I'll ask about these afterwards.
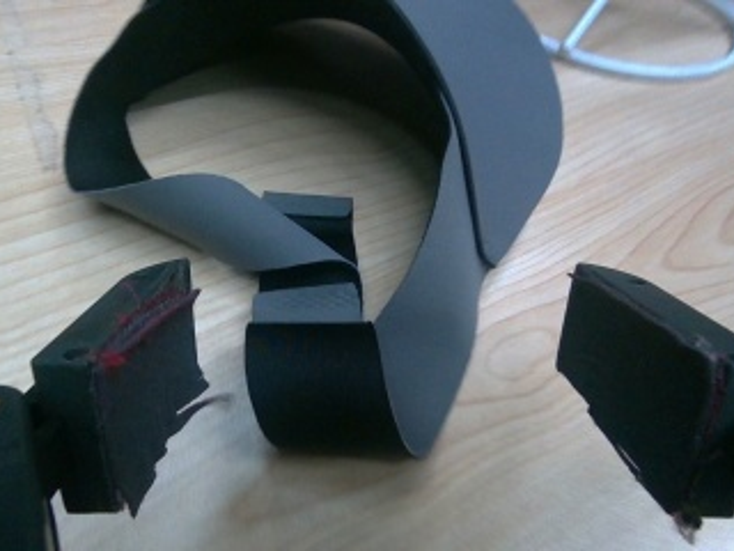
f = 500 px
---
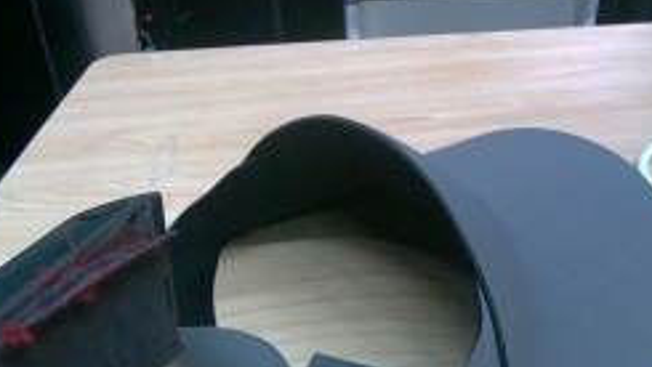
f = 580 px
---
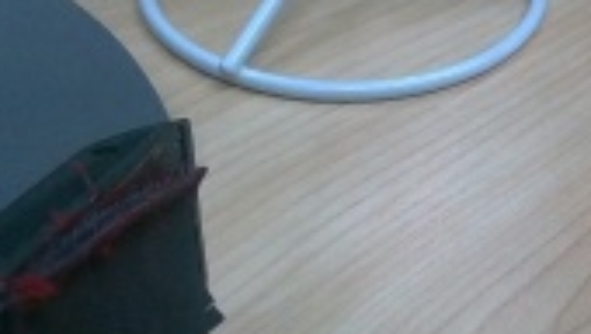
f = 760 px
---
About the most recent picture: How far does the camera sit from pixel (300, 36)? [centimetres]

roughly 23.9 cm

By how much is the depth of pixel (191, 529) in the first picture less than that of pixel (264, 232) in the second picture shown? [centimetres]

14.8 cm

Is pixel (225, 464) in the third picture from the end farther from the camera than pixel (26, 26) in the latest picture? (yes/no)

no

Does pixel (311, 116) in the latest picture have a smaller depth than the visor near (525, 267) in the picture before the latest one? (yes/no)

no

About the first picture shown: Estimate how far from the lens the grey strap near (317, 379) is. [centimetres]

roughly 11.3 cm

